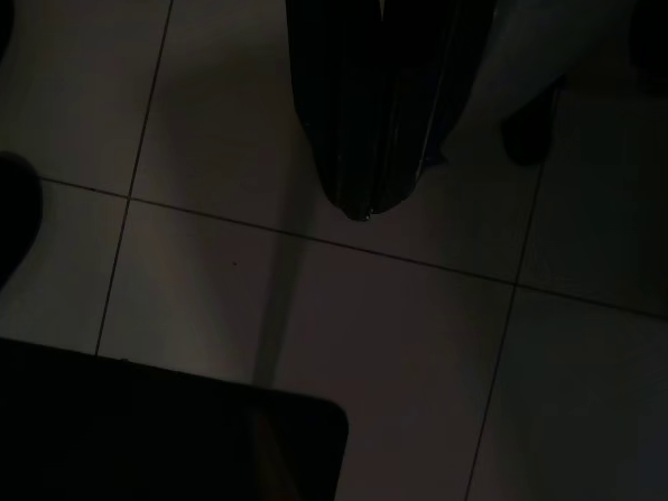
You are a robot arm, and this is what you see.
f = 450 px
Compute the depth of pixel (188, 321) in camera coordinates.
About 631 mm from the camera.
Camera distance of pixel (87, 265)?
The depth is 625 mm.
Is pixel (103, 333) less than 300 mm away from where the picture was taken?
No
